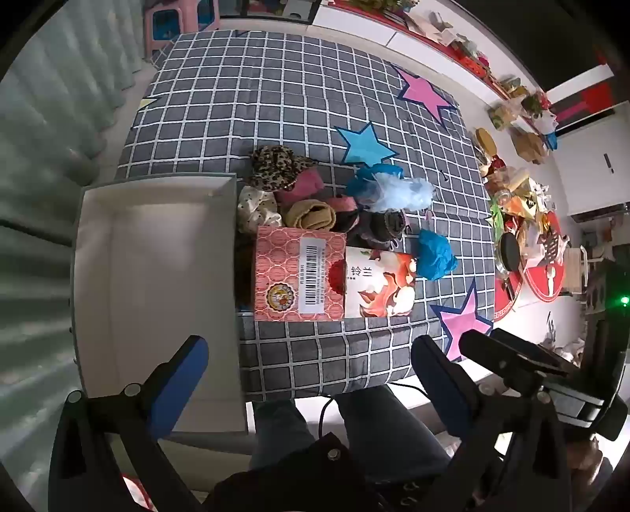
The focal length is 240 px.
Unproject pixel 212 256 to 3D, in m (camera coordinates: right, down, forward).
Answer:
(-0.137, -0.016, 0.321)

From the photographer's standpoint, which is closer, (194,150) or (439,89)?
(194,150)

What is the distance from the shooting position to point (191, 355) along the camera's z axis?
0.296 ft

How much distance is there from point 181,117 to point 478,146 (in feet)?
2.764

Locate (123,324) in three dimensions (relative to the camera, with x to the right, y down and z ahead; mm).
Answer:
(-274, 83, 271)

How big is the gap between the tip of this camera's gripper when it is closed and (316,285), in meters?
0.068

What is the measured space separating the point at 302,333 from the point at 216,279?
146 mm

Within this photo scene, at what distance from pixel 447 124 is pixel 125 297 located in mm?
825

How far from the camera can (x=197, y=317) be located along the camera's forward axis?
0.308 meters

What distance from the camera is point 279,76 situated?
38.0cm

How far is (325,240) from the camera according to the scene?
20.0 centimetres

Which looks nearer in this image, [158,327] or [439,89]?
[158,327]

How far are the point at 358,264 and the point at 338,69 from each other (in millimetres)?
475

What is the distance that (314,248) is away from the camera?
19.6cm

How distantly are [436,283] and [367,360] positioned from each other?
0.207 metres

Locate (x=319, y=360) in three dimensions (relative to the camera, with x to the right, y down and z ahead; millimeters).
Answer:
(16, 141, 349)

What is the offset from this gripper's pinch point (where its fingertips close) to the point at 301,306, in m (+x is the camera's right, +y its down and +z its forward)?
(-0.006, -0.005, 0.060)

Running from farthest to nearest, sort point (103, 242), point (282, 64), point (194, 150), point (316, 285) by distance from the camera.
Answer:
1. point (282, 64)
2. point (194, 150)
3. point (103, 242)
4. point (316, 285)

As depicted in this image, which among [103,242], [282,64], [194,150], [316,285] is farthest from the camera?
[282,64]

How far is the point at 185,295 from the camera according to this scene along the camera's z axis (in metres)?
0.306

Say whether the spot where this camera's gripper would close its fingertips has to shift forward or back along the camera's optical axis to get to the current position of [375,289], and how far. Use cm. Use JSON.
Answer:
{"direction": "forward", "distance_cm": 17.7}

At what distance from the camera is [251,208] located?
0.912ft

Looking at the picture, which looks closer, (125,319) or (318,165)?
(125,319)

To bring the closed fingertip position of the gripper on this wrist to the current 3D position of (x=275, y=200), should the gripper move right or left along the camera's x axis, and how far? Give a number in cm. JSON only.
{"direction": "left", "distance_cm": 4.2}

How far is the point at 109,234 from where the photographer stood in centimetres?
27.4

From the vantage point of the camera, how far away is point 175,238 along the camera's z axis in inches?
12.14

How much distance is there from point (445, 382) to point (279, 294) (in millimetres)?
137
